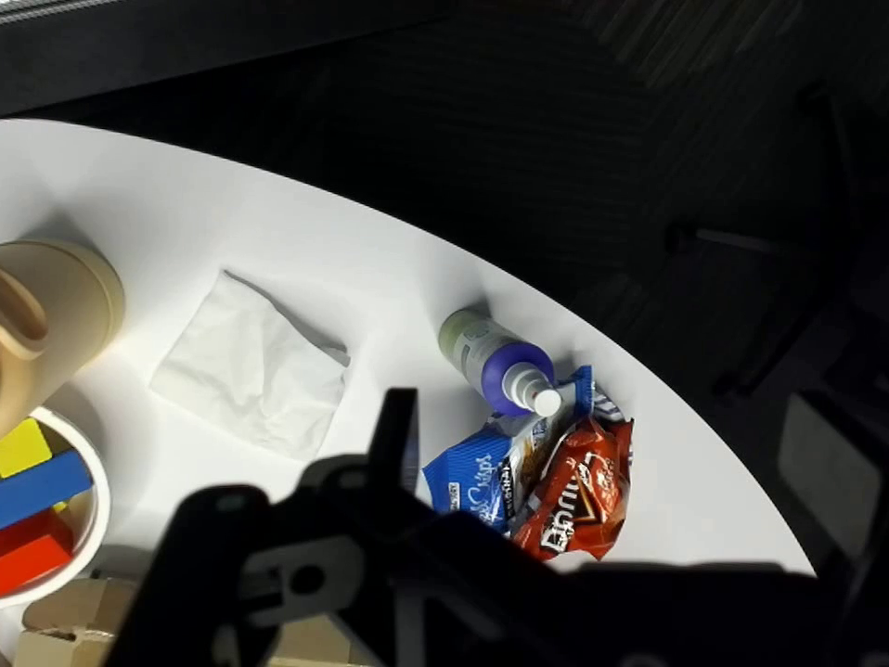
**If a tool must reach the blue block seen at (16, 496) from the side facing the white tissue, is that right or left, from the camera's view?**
right

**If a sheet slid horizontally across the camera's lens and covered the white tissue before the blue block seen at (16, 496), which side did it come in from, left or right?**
right

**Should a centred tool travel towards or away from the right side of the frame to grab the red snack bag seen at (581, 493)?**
towards

